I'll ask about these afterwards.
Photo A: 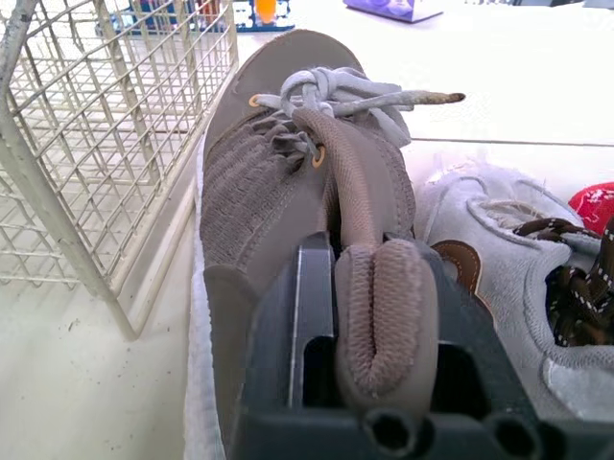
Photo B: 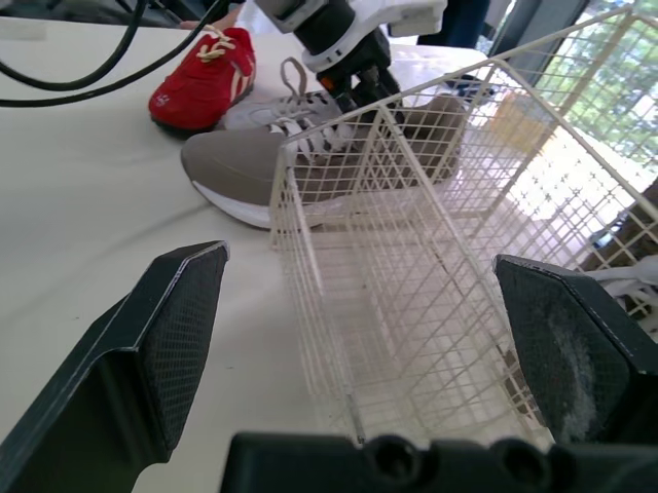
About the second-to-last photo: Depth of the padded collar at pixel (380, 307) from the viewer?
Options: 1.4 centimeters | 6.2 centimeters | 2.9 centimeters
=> 6.2 centimeters
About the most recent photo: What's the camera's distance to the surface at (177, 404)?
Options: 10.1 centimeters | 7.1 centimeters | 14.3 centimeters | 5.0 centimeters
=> 7.1 centimeters
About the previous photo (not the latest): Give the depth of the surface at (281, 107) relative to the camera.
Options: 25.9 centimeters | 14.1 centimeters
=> 14.1 centimeters
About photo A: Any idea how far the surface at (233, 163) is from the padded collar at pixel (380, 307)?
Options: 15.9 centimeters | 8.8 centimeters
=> 8.8 centimeters
